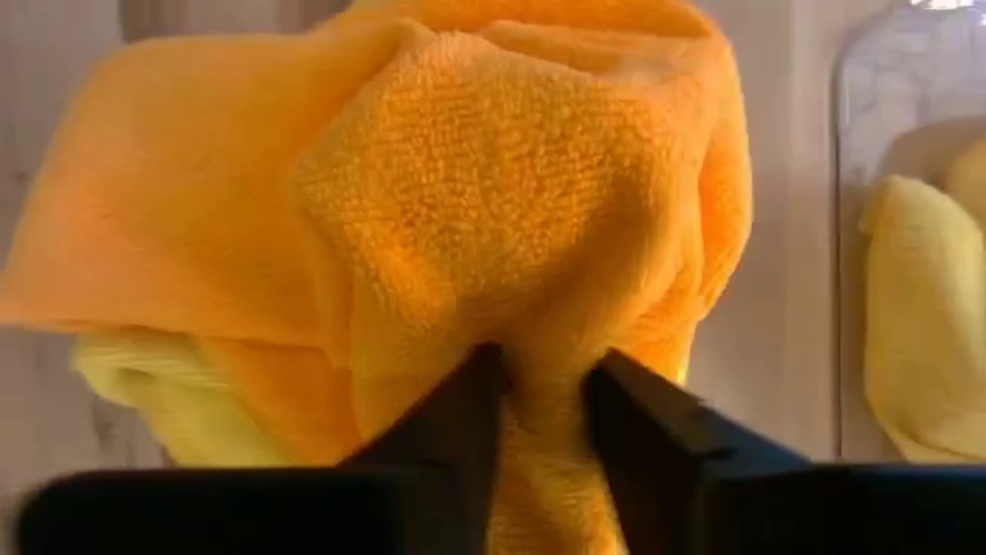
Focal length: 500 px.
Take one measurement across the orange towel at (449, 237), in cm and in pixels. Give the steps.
Real size ≈ 14.9 cm
Endpoints: (61, 124), (706, 312)
Size in pixels = √((706 - 61)² + (312 - 124)²) = 672 px
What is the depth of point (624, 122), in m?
0.084
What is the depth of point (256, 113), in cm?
10.8
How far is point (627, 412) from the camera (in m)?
0.079
